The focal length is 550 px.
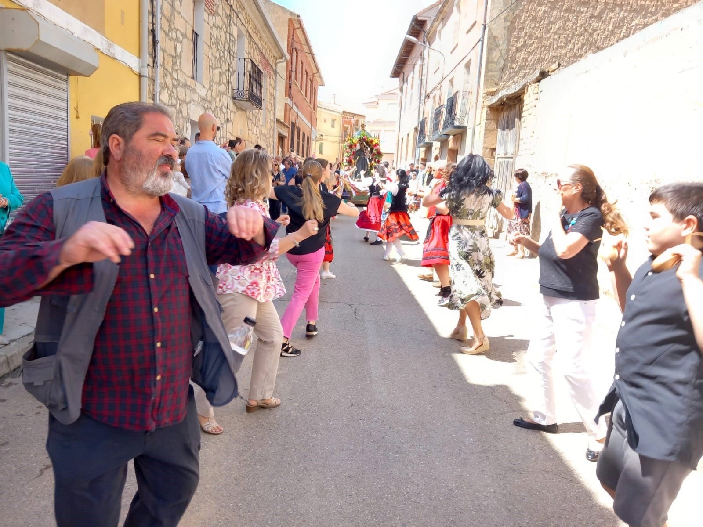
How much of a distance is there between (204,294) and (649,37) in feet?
23.5

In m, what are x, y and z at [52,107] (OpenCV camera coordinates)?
(-3.85, -2.02, 7.11)

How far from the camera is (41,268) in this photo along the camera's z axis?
1474 mm

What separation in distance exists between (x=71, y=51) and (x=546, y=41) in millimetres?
12966

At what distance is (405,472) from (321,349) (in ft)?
7.38

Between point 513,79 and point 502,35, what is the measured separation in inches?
48.4

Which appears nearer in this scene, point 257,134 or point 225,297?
point 225,297

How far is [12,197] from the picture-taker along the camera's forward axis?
15.0 feet

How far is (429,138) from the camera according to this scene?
998 inches

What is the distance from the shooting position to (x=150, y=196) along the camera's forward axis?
191 centimetres

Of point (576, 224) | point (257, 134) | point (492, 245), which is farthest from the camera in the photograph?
point (257, 134)

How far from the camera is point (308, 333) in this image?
5.61 m

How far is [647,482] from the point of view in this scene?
203 centimetres

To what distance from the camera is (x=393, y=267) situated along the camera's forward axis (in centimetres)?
995

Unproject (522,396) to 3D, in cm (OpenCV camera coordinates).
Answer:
(136, 106, 439)

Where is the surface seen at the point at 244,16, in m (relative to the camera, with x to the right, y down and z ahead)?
(-3.28, -7.60, 16.97)

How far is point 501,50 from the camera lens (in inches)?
608

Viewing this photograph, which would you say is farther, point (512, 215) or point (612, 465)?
point (512, 215)

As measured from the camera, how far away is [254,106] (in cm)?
1792

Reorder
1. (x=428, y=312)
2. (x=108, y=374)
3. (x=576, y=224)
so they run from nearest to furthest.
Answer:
1. (x=108, y=374)
2. (x=576, y=224)
3. (x=428, y=312)

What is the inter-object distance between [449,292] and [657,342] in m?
5.59

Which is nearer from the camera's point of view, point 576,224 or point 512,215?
point 576,224

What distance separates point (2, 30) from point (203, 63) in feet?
24.8
